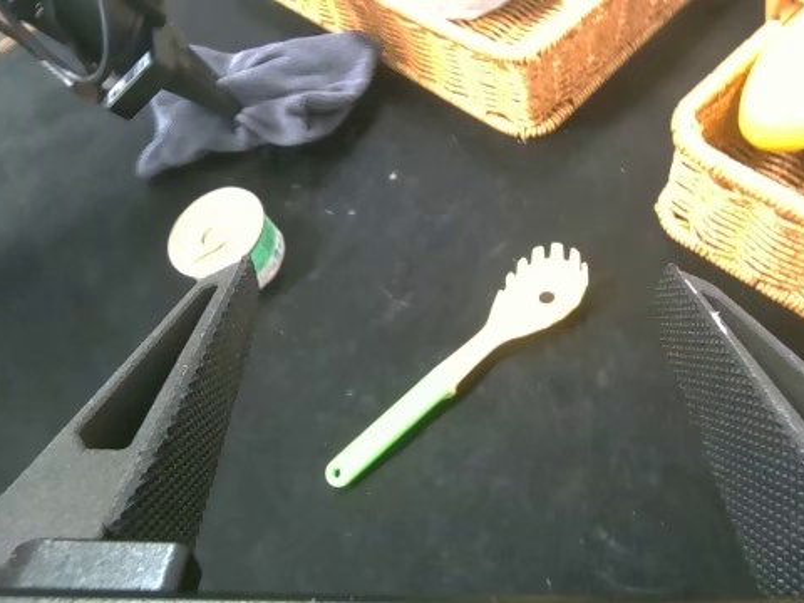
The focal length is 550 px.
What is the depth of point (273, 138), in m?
0.393
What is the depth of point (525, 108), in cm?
33.4
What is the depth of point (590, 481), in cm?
25.3
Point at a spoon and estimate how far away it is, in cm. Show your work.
Location: (540, 295)
Opposite edges: (348, 483), (578, 253)
Apparent size = √((578 - 348)² + (483 - 253)²) = 325 px
Real size ≈ 17.5 cm
Depth = focal length × real size / apparent size = 550 × 17.5 / 325 = 29.6 cm
